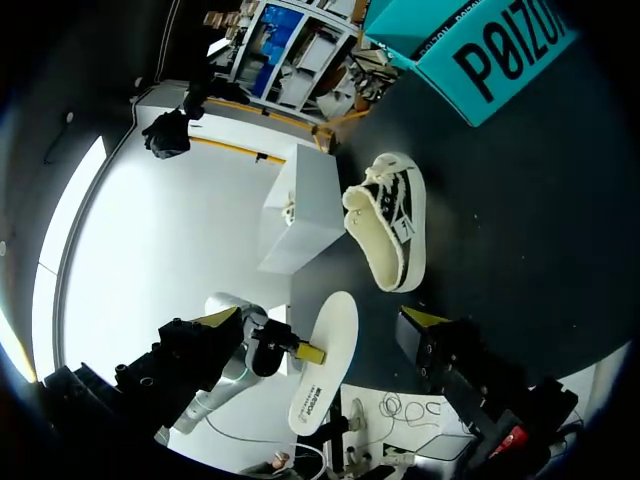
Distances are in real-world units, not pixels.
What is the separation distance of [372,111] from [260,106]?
206.3 centimetres

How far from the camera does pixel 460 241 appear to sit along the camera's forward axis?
9.99 inches

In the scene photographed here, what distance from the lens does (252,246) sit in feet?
5.706

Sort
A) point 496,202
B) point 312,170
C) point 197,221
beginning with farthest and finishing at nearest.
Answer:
point 197,221
point 312,170
point 496,202

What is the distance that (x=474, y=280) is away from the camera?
0.728ft

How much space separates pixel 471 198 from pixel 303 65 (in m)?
2.107

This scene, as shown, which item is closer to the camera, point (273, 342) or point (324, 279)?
point (273, 342)

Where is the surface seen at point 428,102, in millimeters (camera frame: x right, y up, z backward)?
(219, 277, -325)

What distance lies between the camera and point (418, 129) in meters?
0.351

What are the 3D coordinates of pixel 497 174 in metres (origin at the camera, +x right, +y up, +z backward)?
(0.241, 0.087, -0.204)

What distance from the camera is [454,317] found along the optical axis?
0.775ft

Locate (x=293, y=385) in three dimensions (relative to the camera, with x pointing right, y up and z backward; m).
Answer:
(-0.228, -1.216, -1.420)

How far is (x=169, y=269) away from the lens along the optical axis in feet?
4.340

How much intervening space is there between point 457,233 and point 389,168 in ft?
0.494

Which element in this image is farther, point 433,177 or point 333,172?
point 333,172

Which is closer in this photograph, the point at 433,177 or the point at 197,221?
the point at 433,177

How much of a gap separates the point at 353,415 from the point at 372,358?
1.553m

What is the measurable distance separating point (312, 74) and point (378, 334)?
2398mm

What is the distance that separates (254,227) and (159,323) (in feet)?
3.830

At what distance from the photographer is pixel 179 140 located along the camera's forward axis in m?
1.110

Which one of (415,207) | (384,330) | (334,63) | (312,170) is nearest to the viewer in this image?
(415,207)

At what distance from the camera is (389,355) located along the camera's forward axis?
0.322m

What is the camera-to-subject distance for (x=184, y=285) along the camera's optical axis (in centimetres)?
134.6
